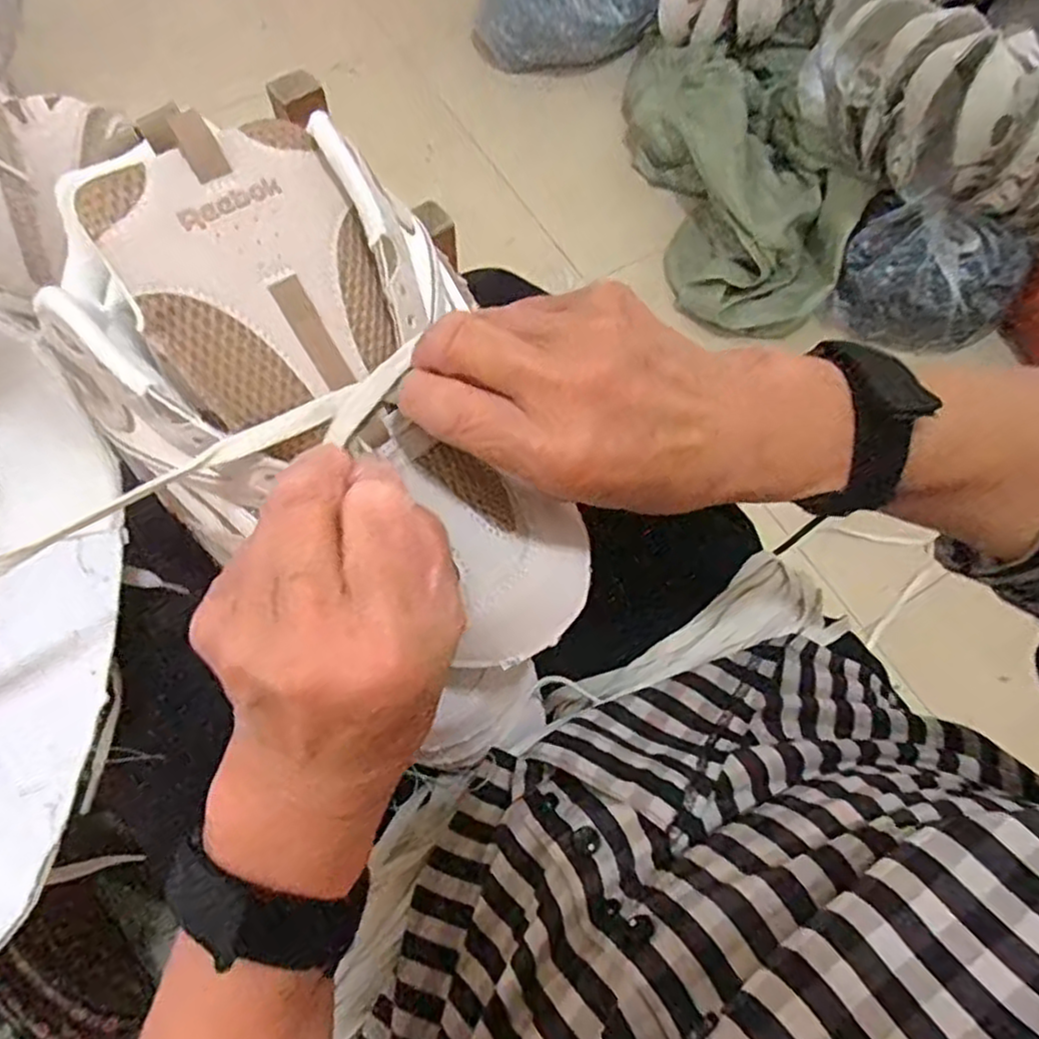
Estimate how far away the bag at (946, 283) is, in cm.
91.4
